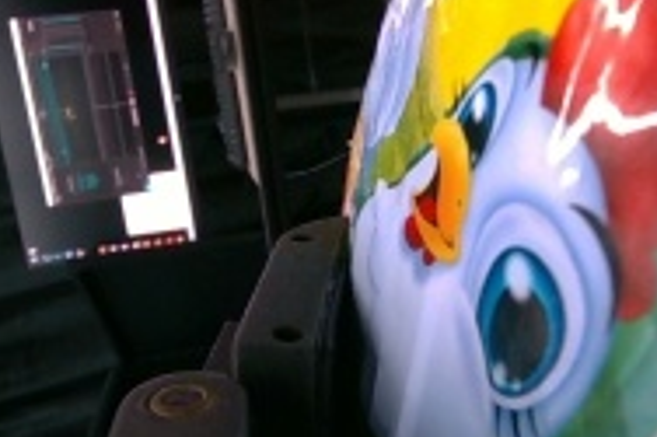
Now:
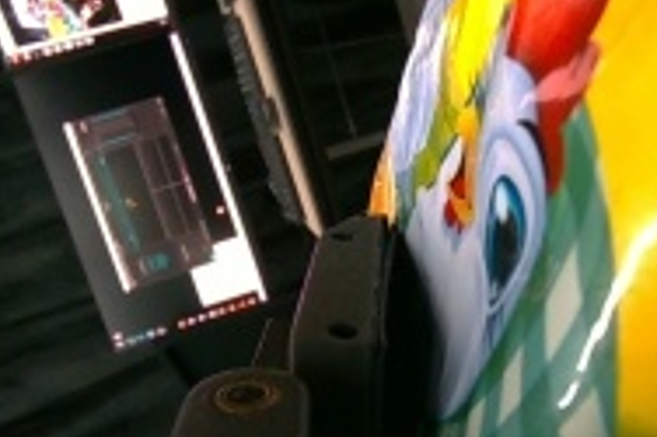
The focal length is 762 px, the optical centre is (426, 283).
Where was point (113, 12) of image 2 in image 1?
out of view
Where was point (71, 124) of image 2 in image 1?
[18, 21]
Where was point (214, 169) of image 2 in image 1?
[163, 97]
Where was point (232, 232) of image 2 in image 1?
[171, 165]
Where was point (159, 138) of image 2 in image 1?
[109, 53]
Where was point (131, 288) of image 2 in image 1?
[54, 203]
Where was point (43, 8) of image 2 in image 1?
out of view
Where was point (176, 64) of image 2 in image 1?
out of view
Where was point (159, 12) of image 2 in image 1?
out of view
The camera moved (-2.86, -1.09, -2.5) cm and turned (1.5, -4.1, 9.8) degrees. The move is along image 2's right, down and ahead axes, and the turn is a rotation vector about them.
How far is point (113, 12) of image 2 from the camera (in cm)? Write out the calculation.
Match in image 1: out of view, so can't triangulate
Depth ≈ 154.7 cm
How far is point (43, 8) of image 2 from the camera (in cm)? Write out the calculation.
Match in image 1: out of view, so can't triangulate
Depth ≈ 152.4 cm
